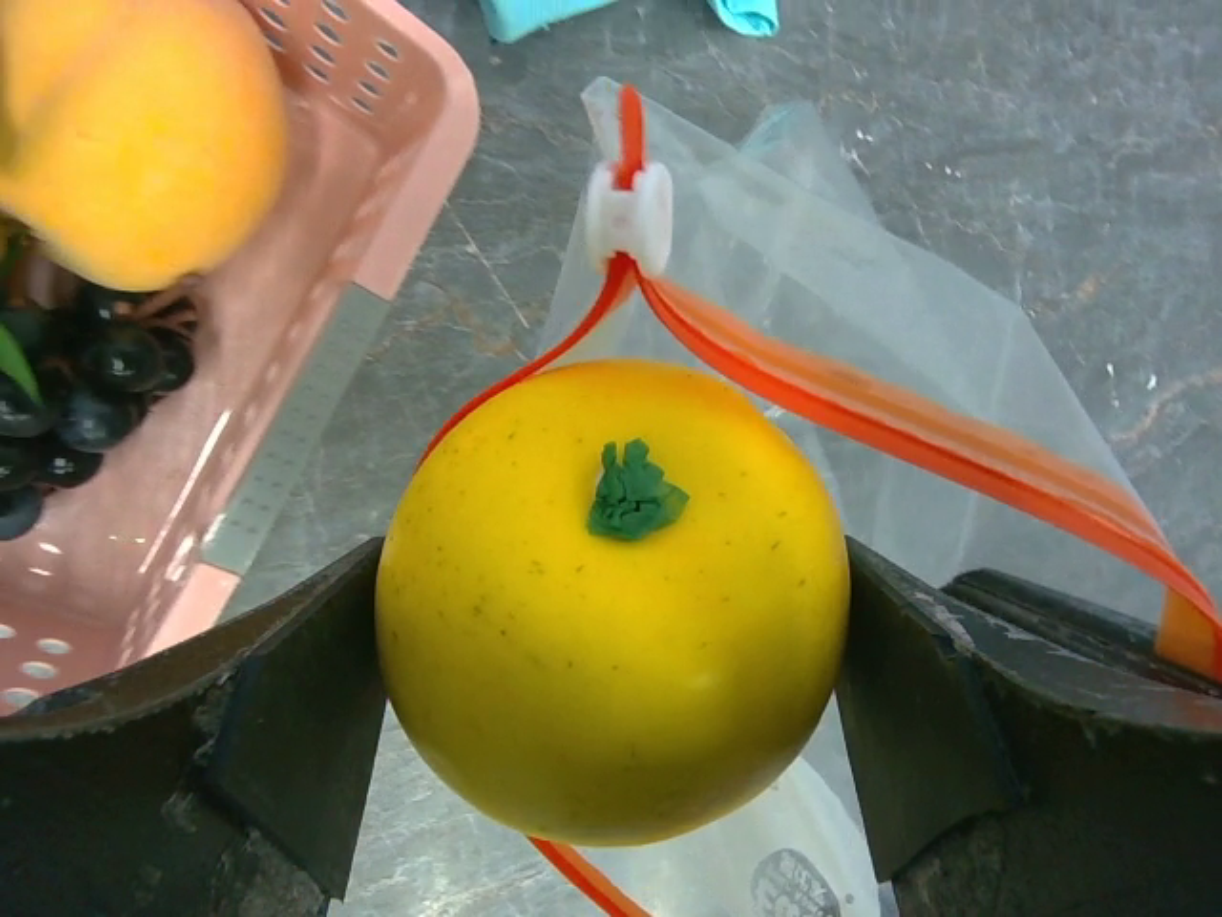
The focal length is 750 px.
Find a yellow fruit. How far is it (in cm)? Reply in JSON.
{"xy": [600, 688], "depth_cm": 10.1}
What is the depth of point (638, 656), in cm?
10.2
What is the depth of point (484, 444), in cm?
11.8
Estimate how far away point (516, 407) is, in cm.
12.2
